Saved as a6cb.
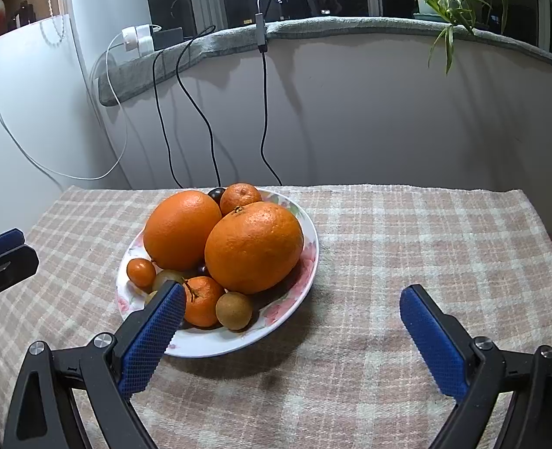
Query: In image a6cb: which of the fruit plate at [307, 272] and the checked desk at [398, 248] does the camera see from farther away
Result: checked desk
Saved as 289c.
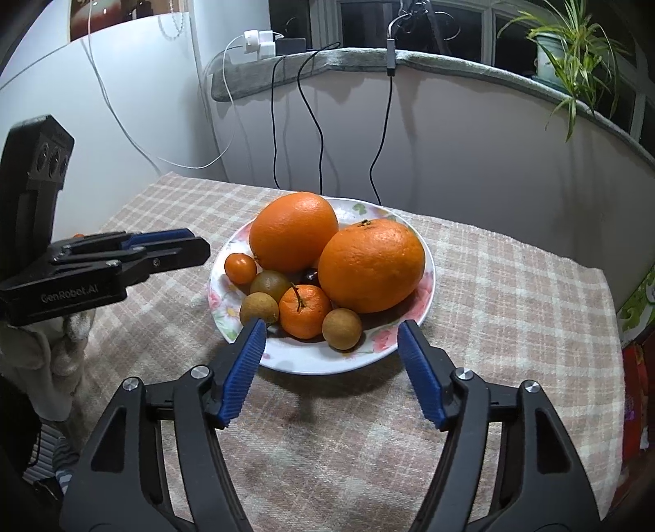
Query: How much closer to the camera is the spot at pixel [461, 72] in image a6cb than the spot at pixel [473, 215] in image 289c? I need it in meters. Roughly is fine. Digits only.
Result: 0.12
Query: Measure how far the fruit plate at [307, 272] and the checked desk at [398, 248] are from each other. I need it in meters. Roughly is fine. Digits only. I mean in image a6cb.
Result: 0.10
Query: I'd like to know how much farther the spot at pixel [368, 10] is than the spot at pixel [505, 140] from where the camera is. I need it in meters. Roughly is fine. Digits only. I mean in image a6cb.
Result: 0.44
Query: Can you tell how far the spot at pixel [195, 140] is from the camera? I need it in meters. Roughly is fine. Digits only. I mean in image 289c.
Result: 0.51
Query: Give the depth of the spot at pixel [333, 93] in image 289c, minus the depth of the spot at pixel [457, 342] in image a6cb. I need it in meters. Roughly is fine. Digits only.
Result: 0.31
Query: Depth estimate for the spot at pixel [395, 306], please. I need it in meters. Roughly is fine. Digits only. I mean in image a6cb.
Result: 0.18
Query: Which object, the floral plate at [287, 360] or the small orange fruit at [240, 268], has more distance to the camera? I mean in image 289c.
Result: small orange fruit
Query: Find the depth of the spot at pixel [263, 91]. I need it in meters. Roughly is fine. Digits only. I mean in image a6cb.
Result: 0.42
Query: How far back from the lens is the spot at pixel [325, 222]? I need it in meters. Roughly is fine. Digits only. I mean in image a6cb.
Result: 0.27
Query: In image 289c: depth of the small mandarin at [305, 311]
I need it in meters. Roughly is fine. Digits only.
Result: 0.16
